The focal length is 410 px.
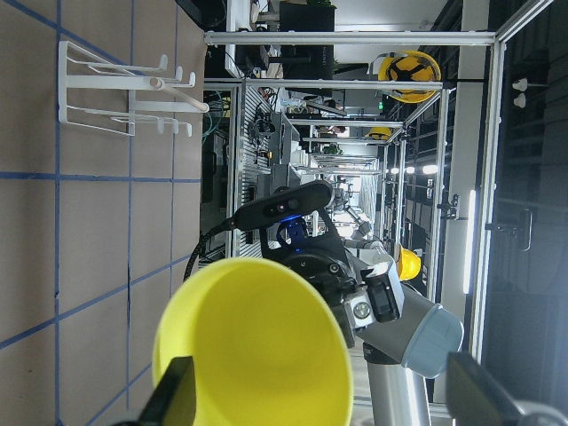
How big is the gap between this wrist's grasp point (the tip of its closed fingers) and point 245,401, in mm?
48

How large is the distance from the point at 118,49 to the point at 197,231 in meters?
0.671

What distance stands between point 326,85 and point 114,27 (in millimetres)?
1169

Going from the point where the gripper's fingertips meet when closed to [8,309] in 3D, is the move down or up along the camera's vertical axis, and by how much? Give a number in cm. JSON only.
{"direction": "down", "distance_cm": 8.0}

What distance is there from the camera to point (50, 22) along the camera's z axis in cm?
64.4

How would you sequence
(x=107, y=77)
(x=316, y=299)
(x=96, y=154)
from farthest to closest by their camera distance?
1. (x=96, y=154)
2. (x=107, y=77)
3. (x=316, y=299)

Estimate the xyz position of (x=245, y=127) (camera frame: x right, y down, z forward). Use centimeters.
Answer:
(-20.0, -42.6, 200.6)

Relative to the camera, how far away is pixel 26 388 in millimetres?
638

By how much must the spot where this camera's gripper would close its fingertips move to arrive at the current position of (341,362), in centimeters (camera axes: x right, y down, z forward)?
(1.0, 0.3, 0.7)

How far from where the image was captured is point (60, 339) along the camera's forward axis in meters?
0.716

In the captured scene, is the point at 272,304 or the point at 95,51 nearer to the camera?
the point at 272,304

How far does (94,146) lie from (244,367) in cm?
71.0

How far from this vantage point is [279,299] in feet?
0.600

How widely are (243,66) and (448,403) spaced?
203.6 cm

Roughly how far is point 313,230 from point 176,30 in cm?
96.7

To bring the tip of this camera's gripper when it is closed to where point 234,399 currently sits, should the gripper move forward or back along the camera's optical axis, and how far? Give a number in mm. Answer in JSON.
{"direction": "forward", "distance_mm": 24}

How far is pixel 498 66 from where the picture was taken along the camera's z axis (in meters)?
1.185

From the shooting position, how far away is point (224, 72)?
6.277ft

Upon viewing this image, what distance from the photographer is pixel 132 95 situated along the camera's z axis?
0.899 m

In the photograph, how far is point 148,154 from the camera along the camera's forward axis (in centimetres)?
100.2

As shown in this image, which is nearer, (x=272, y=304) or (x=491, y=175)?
(x=272, y=304)

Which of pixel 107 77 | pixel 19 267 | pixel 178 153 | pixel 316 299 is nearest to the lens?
pixel 316 299

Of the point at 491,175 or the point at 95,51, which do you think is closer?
the point at 95,51

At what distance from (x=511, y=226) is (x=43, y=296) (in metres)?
1.251

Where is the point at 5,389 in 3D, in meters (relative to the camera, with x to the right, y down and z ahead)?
(-0.411, 0.255, 0.598)

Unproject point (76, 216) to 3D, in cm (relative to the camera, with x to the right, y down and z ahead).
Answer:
(-37.8, 0.4, 74.2)

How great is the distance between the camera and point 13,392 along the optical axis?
0.614 meters
